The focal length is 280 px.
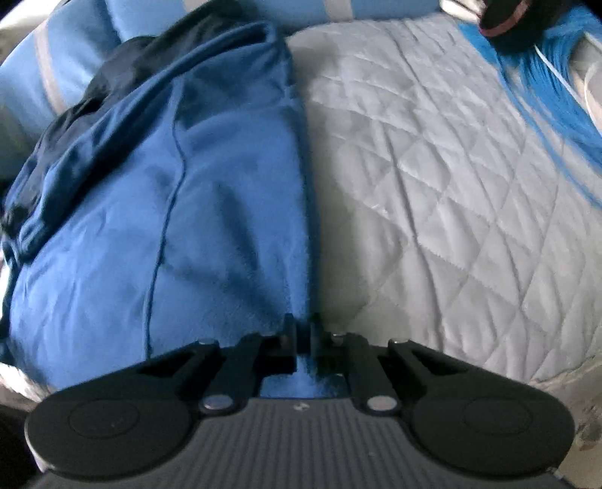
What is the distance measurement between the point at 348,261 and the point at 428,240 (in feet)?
0.196

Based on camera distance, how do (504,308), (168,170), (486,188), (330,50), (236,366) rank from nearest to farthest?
(236,366)
(504,308)
(486,188)
(168,170)
(330,50)

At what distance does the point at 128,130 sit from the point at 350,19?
0.390m

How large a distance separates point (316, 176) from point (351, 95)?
121 mm

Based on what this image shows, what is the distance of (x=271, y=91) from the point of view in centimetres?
25.6

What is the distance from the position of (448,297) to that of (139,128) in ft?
1.123

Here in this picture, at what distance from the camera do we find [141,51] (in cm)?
28.6

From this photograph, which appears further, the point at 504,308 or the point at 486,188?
the point at 486,188

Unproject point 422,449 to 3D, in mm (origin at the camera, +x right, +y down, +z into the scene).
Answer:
(23, 38, 41)

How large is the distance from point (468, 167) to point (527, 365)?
16.7cm

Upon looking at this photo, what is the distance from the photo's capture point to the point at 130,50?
280 mm

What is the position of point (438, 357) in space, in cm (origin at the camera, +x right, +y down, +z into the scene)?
(4.2, 3.1, 7.5)

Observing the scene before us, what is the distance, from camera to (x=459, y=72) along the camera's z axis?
258 mm

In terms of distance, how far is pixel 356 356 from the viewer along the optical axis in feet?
0.255

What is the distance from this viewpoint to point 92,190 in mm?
249

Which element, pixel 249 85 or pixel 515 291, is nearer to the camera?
pixel 515 291

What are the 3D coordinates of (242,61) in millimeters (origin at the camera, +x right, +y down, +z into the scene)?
(-68, -222, 258)

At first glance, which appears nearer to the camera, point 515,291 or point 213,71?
point 515,291

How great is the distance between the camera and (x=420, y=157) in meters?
0.215

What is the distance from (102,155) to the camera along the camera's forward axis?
24.7 cm

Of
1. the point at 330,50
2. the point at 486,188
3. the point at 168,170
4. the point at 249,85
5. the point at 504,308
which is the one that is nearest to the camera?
the point at 504,308

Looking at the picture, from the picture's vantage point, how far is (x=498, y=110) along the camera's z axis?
0.224 metres
